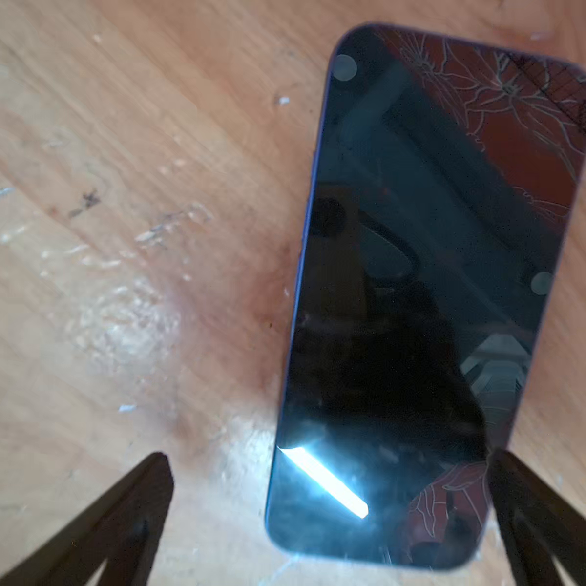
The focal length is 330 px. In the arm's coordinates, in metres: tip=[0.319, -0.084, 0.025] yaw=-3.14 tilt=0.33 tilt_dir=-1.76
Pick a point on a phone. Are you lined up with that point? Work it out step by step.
Phone: pixel (455, 133)
Where the gripper would land: (324, 450)
Offset right in the image: about 0.037 m
Offset up in the image: about 0.089 m
Image right, in the arm's axes = (cos(yaw), sin(yaw)) = (cos(-3.14), sin(-3.14)) = (-1.000, -0.002)
Image up, in the arm's axes = (-sin(yaw), cos(yaw)) = (0.002, -1.000)
Move = offset right * image right + offset up * image up = 0.037 * (-1.000, -0.002) + 0.089 * (0.002, -1.000) = (-0.037, -0.089) m
New position = tip + move = (0.319, -0.084) + (-0.037, -0.089) = (0.282, -0.173) m
Distance to move = sqrt((-0.037)^2 + (-0.089)^2) = 0.096 m
Lined up (within 0.02 m)? 0.096 >= 0.02, so no
